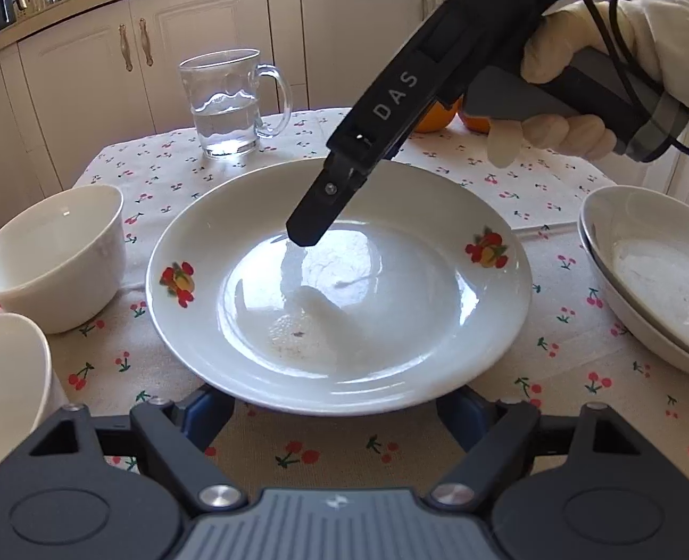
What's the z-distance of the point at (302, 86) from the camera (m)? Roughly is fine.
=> 1.02 meters
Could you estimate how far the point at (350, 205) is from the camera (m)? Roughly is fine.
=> 0.22 meters
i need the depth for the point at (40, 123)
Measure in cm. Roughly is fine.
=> 85 centimeters
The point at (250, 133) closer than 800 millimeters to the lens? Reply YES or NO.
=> YES
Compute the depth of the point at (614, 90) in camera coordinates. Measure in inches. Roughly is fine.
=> 6 inches
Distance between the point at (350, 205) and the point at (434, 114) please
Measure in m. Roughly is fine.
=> 0.21 meters
